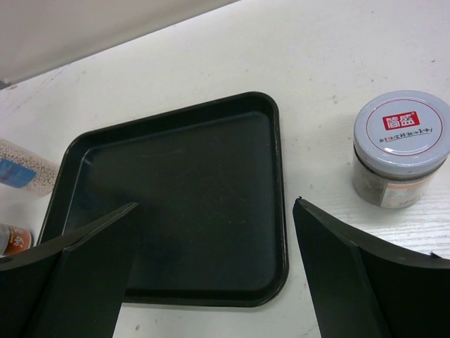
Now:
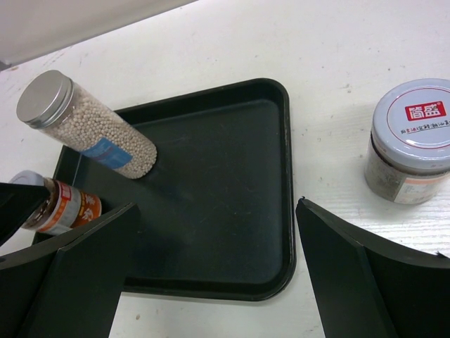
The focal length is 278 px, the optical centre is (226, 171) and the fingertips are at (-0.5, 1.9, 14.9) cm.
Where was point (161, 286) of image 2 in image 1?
[159, 296]
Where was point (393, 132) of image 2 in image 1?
[372, 140]
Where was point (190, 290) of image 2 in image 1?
[188, 298]
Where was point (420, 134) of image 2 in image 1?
[397, 142]
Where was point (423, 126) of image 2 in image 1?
[399, 135]
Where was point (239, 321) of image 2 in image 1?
[236, 328]
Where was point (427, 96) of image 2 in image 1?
[403, 107]
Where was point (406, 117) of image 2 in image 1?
[384, 126]
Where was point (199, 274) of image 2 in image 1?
[196, 283]
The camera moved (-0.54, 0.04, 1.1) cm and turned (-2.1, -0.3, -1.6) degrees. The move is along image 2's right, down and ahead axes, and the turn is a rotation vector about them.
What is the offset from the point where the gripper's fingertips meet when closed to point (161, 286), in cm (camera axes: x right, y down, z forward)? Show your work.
Match in image 1: (159, 296)
Lens distortion: small
With the camera's turn undone = (159, 296) rotated by (2.1, 0.3, 1.6) degrees = (158, 282)
Shift in y = 282 - 286 = -4 px, too small to triangulate
Depth ≈ 28.3 cm
Right of the camera ≈ -6.7 cm
Down from the camera ≈ 11.9 cm
Offset = (right, down, depth) - fingertips = (-6.7, 11.9, 28.3) - (-0.5, 1.9, 14.9) = (-6.2, 10.0, 13.4) cm
Is that point where the fingertips would close? no
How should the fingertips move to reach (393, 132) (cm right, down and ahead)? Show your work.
Match in image 1: (372, 140)
Lens distortion: small
With the camera's turn undone = (372, 140) rotated by (2.1, 0.3, 1.6) degrees = (375, 134)
Shift in x = 375 - 393 = -18 px
Pixels from centre = 375 - 226 = 149 px
Depth = (focal length · move right - pixels from centre · move ahead) / shift = (278 · (-0.54) - 149 · 1.1) / (-18) = (-150.12 - 163.9) / (-18) = -314.02 / (-18) = 17.4 cm
Right of the camera ≈ 10.6 cm
Down from the camera ≈ -2.5 cm
Offset = (right, down, depth) - fingertips = (10.6, -2.5, 17.4) - (-0.5, 1.9, 14.9) = (11.1, -4.4, 2.5) cm
Is that point where the fingertips would close? no
